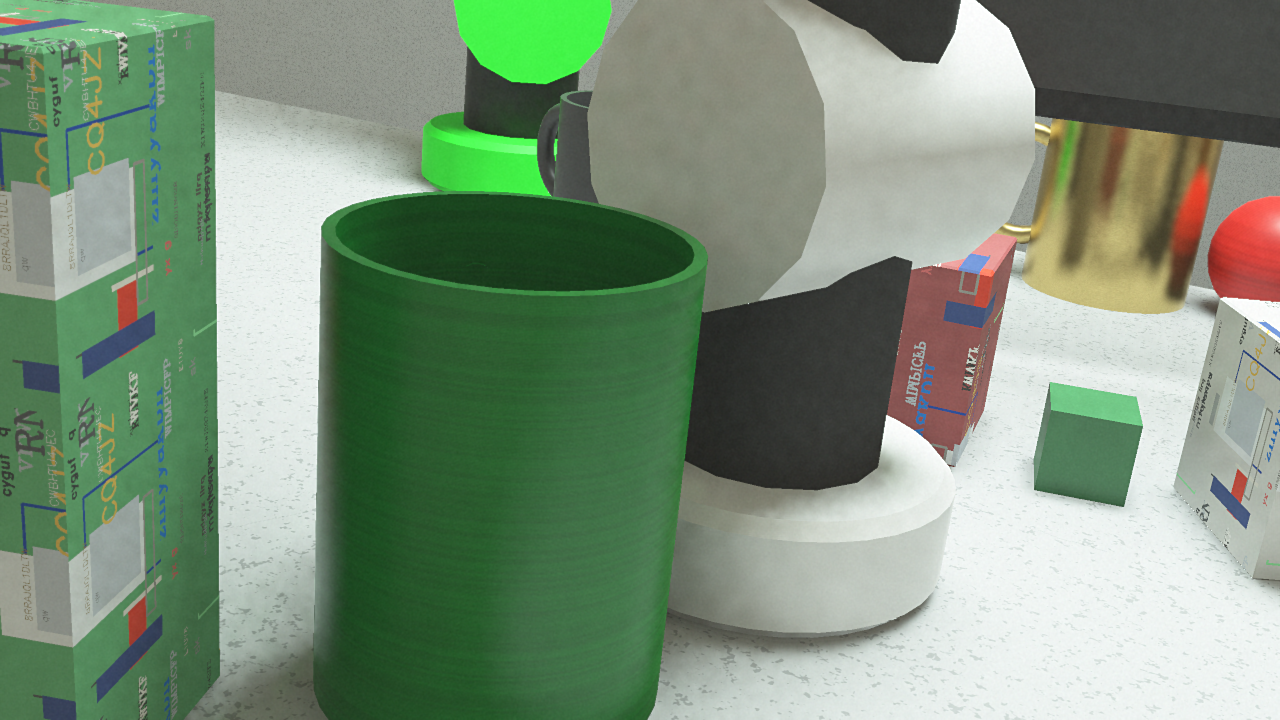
Input: Less than 900 mm between the lens and the block located at (1087,444)?
Output: Yep.
Input: Less than 500 mm between the lens and the point at (1114,714)?
Output: Yep.
Input: Less than 460 mm between the lens and the mug located at (499,455)?
Output: Yep.
Input: Less than 500 mm between the lens and the point at (0,456)?
Output: Yep.
Input: Less than 100 mm between the lens and the point at (470,629)?
Output: Nope.
Input: Less than 600 mm between the lens and the point at (1199,531)?
Output: Yep.
Input: Camera distance of the point at (585,82)? Answer in a sentence.
Output: The depth is 3547 mm.
Input: Please identify which of the point at (459,399) and the point at (549,140) is nearest the camera. Answer in a sentence.
Output: The point at (459,399) is in front.
